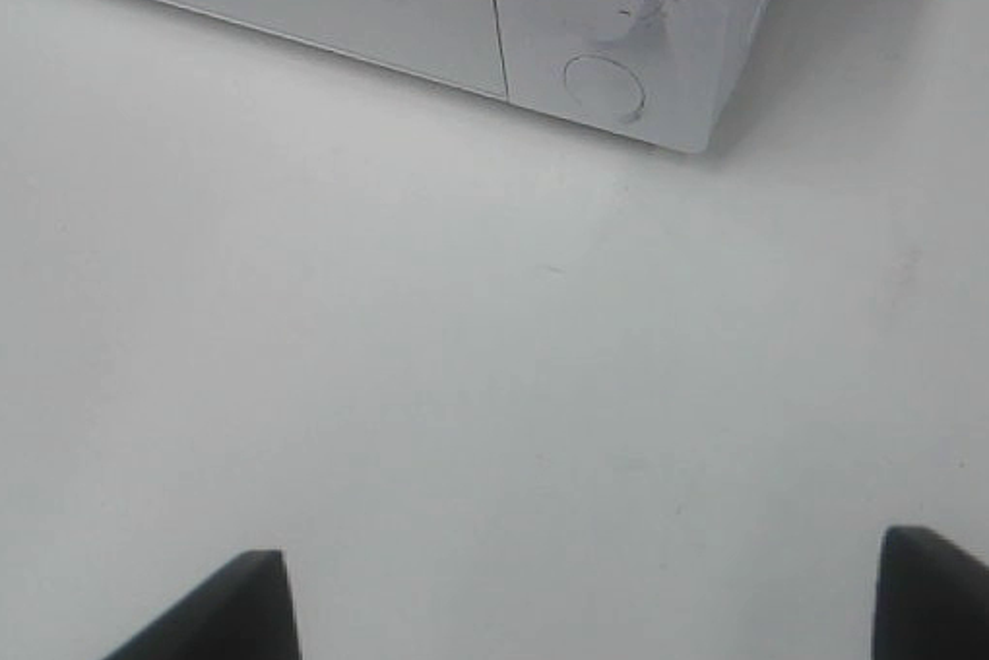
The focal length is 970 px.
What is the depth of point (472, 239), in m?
0.414
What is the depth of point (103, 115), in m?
0.448
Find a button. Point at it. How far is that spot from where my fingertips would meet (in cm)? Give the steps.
Where the fingertips would meet: at (567, 604), depth ≈ 12.0 cm
Button: at (607, 90), depth ≈ 39.5 cm
Ahead = object depth - fingertip depth = 39.5 - 12.0 = 27.5 cm
Right of the fingertips ≈ 1.7 cm
Down from the fingertips ≈ -13.8 cm
Total distance = √(ahead² + right² + down²) = √(27.5² + 1.7² + (-13.8)²) = 30.8 cm
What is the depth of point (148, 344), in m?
0.396
